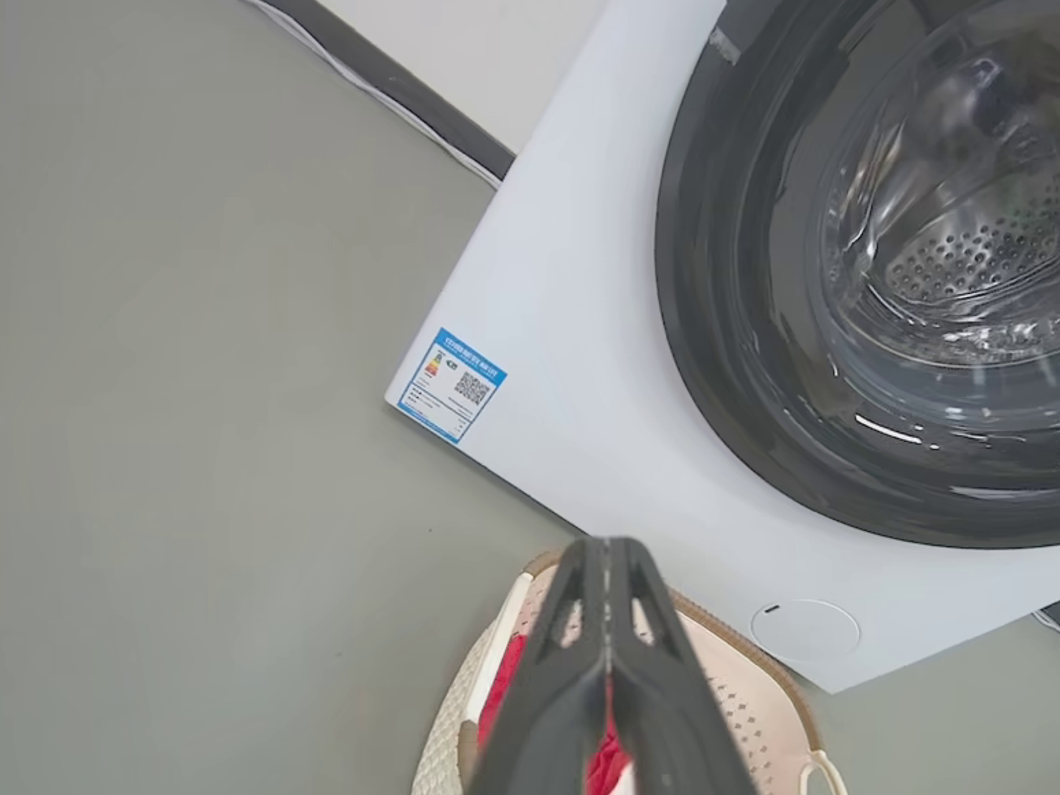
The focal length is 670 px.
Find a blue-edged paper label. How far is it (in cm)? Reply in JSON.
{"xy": [457, 378], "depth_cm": 62.7}
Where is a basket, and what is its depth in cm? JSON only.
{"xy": [761, 702], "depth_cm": 57.8}
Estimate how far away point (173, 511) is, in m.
0.521
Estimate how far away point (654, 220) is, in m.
0.479
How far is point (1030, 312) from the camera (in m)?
0.497
